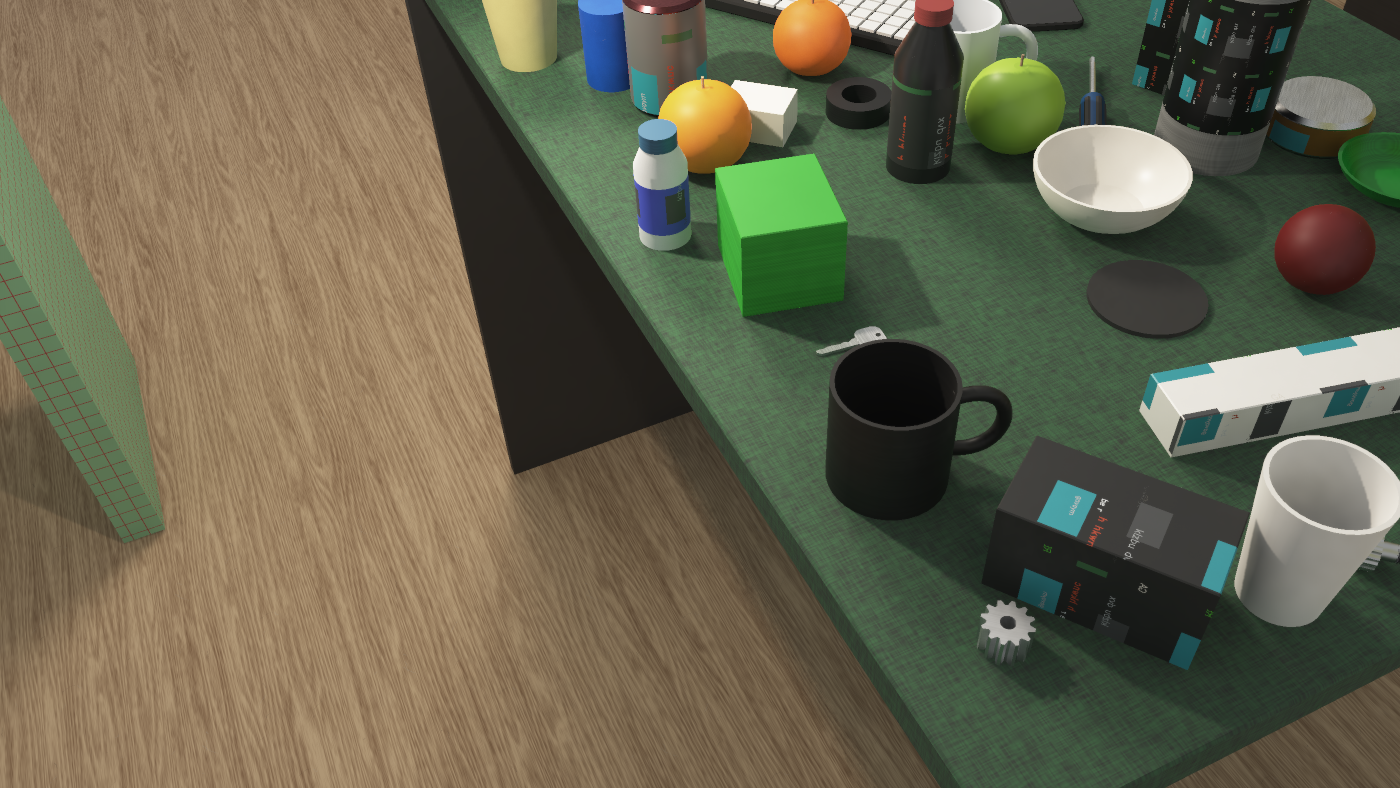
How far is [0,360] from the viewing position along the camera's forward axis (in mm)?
2274

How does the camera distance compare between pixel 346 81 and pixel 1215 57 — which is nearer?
pixel 1215 57

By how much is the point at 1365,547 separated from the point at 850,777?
1.07 meters

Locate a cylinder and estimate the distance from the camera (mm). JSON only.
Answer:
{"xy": [604, 44], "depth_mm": 1119}

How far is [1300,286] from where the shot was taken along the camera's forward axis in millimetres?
887

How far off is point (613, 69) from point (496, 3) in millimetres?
126

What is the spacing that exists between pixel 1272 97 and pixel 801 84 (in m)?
0.41

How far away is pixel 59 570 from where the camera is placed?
1908mm

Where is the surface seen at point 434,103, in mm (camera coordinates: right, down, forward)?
(-336, -368, 1518)

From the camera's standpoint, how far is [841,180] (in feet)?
3.40

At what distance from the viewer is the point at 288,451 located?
81.63 inches

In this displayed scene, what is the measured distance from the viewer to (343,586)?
1.86 meters

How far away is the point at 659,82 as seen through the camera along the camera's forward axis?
108.8cm

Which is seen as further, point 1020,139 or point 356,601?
point 356,601

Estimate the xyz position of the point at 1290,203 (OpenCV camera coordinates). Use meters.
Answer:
(0.486, -0.157, 0.985)

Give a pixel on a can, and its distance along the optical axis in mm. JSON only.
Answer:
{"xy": [1319, 116], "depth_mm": 1012}

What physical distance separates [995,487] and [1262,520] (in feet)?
0.56

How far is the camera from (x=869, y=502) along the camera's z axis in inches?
29.88

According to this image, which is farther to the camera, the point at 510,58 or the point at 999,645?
the point at 510,58
